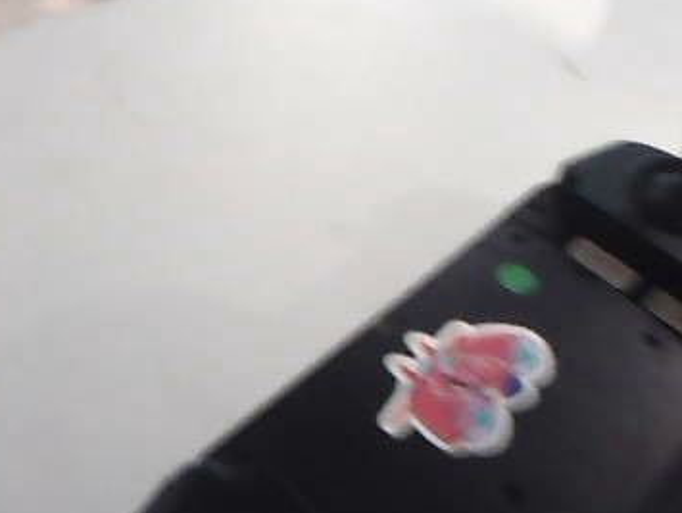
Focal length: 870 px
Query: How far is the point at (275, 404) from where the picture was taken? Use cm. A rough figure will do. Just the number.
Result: 20
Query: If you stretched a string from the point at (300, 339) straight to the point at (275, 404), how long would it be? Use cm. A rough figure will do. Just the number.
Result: 5
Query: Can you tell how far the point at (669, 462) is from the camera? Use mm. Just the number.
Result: 222
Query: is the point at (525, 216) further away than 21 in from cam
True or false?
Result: False.
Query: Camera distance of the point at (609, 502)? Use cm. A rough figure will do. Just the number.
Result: 21
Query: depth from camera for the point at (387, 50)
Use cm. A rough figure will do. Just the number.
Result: 33
